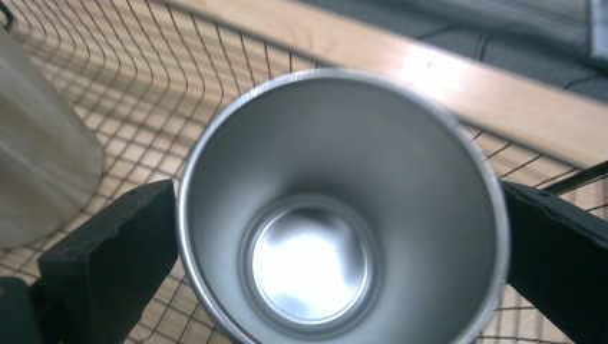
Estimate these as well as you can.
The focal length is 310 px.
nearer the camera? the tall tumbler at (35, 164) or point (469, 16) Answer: The tall tumbler at (35, 164).
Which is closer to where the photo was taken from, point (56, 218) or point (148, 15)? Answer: Point (56, 218).
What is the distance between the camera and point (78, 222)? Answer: 17.3 cm.
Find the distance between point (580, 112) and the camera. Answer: 23.7 cm.
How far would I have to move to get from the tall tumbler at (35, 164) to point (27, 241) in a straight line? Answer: 5.2 cm.
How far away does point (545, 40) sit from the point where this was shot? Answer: 124.8 cm.
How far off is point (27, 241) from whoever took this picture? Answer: 16.0 cm.
